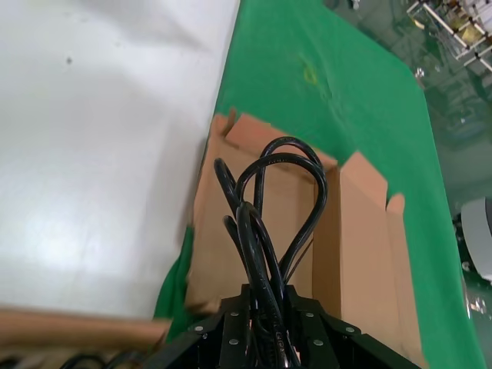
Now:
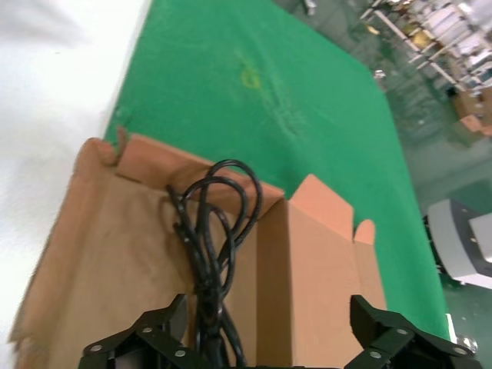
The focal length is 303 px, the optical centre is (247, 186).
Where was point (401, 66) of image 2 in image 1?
[446, 62]
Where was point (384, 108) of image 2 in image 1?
[422, 104]
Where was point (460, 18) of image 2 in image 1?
out of view
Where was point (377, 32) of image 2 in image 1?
[423, 26]
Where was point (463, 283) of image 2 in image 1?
[491, 282]
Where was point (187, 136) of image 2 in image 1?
[266, 118]
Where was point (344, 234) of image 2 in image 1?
[379, 203]
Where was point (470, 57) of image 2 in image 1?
out of view
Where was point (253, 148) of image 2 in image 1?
[312, 130]
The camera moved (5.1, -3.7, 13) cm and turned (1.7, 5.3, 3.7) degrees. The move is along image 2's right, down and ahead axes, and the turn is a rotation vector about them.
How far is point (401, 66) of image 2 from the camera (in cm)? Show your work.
In image 1: (446, 62)
Lens distortion: small
Corrected for the turn = (446, 62) rotated by (-1.7, -5.3, -3.7) degrees = (399, 68)
Shift in x = 399 - 401 = -2 px, too small to triangulate
Depth by eye ≈ 377.6 cm
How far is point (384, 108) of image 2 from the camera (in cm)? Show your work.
In image 1: (422, 104)
Lens distortion: small
Corrected for the turn = (422, 104) rotated by (-1.7, -5.3, -3.7) degrees = (380, 107)
Shift in x = 380 - 384 = -4 px, too small to triangulate
Depth by eye ≈ 74.3 cm
